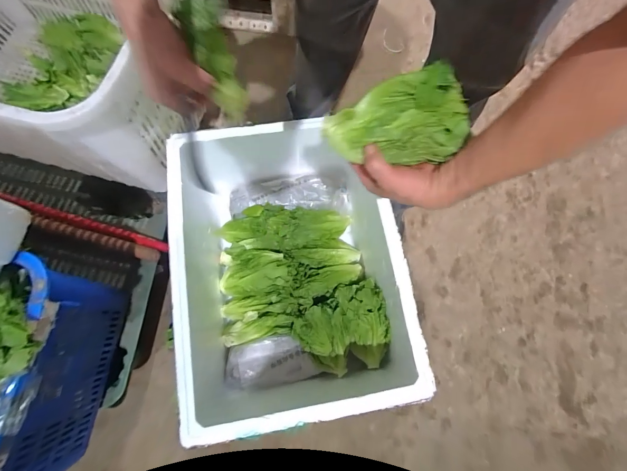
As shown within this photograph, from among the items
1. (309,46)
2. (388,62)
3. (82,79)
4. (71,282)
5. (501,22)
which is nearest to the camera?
(501,22)

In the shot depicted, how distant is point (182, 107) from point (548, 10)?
0.451 metres

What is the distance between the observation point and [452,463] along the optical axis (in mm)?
746

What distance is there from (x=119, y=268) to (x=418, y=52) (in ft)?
3.880

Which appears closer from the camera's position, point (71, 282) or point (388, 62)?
point (71, 282)

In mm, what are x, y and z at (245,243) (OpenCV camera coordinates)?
(-177, 21, 773)

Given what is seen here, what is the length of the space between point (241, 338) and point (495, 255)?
792 mm

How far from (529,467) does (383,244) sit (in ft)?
2.299

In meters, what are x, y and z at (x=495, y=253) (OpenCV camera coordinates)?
(0.567, 0.055, 0.923)

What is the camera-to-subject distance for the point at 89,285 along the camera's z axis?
55.3cm

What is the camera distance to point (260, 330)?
0.729 m

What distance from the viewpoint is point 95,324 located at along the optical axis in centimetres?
57.8

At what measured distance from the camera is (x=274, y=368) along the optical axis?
684 millimetres

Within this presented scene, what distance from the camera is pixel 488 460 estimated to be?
2.480 ft

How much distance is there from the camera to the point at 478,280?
0.900 meters

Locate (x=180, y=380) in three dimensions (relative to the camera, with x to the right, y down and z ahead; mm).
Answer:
(-229, 249, 510)

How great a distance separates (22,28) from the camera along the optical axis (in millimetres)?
855

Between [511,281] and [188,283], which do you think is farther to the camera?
[511,281]

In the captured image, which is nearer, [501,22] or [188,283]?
[501,22]

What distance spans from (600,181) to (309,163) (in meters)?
0.972

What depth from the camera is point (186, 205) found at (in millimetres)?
611

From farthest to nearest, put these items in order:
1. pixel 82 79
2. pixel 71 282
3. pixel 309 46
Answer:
1. pixel 82 79
2. pixel 309 46
3. pixel 71 282

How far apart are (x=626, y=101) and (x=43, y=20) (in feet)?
4.235
